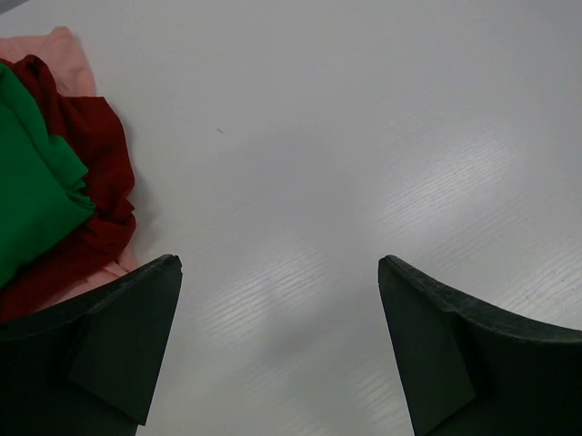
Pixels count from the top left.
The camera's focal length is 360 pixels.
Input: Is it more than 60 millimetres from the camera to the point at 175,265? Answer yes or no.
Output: Yes
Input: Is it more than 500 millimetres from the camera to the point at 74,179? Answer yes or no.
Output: No
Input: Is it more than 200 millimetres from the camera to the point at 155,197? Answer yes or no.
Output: Yes
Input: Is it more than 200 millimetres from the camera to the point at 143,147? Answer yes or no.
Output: Yes
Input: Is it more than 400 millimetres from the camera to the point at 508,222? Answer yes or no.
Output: No
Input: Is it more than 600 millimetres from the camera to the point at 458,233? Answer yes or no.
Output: No
